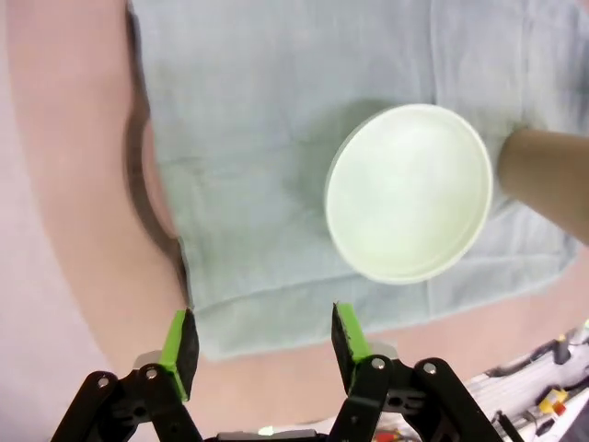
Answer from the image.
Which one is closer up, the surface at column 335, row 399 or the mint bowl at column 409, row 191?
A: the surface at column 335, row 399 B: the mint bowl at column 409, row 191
B: the mint bowl at column 409, row 191
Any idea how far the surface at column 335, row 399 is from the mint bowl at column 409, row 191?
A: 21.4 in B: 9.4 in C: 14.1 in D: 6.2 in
B: 9.4 in
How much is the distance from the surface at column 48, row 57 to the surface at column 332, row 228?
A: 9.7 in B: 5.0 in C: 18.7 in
A: 9.7 in
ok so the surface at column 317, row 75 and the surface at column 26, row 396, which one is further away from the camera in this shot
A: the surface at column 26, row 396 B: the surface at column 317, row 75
A: the surface at column 26, row 396
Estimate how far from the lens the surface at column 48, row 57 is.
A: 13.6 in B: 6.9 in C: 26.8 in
B: 6.9 in
